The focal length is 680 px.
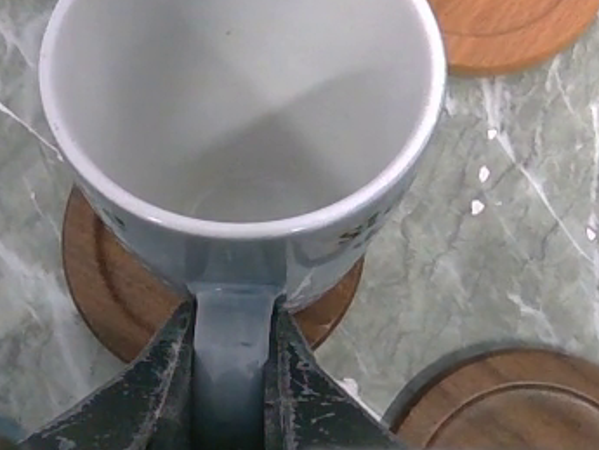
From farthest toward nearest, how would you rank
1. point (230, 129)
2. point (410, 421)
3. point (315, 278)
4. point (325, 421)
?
point (410, 421) → point (230, 129) → point (315, 278) → point (325, 421)

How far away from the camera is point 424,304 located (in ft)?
0.671

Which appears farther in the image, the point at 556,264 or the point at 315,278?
the point at 556,264

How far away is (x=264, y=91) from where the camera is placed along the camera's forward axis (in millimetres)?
157

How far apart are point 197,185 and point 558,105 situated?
4.77 inches

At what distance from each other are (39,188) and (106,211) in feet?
0.349

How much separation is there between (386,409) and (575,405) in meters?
0.053

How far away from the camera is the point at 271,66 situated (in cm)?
15.3

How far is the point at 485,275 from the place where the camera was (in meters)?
0.207

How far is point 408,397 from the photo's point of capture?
199mm

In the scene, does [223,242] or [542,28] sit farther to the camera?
[542,28]

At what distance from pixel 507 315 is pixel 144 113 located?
123 mm

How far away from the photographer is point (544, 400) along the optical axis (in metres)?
0.195

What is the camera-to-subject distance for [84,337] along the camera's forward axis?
0.200 meters

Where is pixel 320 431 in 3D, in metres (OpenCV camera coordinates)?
(0.002, 0.025, 0.082)

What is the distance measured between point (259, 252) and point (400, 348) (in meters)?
0.105

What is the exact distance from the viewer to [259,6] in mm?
140

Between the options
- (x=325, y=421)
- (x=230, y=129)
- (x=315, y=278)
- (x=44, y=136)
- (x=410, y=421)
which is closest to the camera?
(x=325, y=421)

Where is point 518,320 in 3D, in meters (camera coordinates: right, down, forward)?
(0.065, 0.029, 0.204)

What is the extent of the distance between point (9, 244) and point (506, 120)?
6.26 inches

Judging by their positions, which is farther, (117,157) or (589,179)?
(589,179)

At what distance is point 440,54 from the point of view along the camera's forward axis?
118 millimetres

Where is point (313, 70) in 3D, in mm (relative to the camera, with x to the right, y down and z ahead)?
(3, -33, 149)
